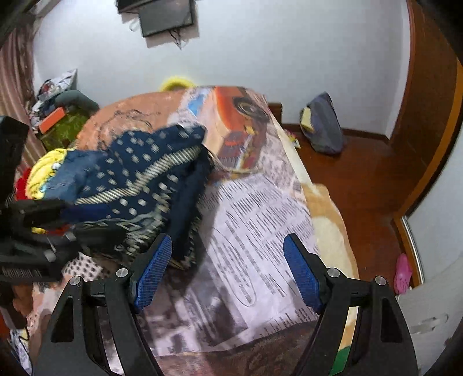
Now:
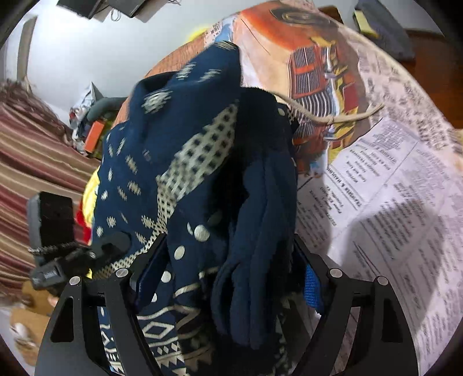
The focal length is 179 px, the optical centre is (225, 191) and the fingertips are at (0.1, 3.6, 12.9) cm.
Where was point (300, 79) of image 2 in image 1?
[226, 148]
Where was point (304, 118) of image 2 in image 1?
[218, 166]
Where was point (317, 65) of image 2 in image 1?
[239, 143]
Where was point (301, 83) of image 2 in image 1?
[225, 150]
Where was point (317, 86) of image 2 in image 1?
[232, 154]
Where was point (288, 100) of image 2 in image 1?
[214, 156]
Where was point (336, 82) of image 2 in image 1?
[244, 154]
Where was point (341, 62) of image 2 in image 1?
[254, 145]
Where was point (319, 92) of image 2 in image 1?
[232, 157]
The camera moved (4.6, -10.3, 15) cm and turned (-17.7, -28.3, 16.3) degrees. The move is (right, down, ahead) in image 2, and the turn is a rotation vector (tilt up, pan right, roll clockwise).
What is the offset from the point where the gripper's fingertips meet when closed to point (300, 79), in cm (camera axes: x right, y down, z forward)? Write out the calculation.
Same point in image 1: (226, 148)
Lens distortion: too large to triangulate
Depth by eye ≈ 19.3 cm
Right of the camera ≈ 10.2 cm
Down from the camera ≈ -15.2 cm
Offset = (right, down, depth) − fingertips = (10.2, -15.2, 19.3) − (0.1, 3.6, 12.9) = (10.1, -18.8, 6.4) cm
If I closed now, would that point be between the fingertips? no
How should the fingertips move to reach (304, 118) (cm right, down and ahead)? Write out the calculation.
Same point in image 1: (218, 166)
Lens distortion: too large to triangulate
Depth by eye ≈ 16.4 cm
Right of the camera ≈ 8.3 cm
Down from the camera ≈ -7.7 cm
Offset = (right, down, depth) − fingertips = (8.3, -7.7, 16.4) − (0.1, 3.6, 12.9) = (8.2, -11.3, 3.5) cm
If I closed now, would that point be between the fingertips? no
